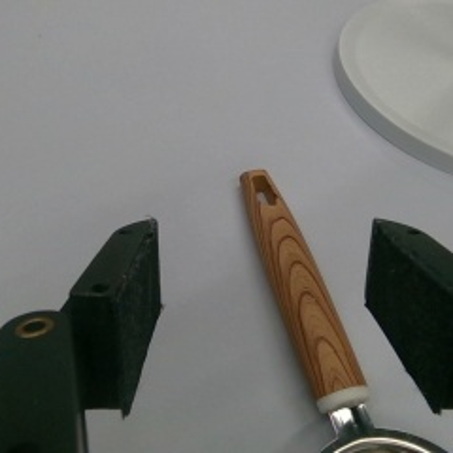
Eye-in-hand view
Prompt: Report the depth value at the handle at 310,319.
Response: The handle at 310,319 sits 158 millimetres from the camera.

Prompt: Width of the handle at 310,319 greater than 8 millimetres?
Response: Yes.

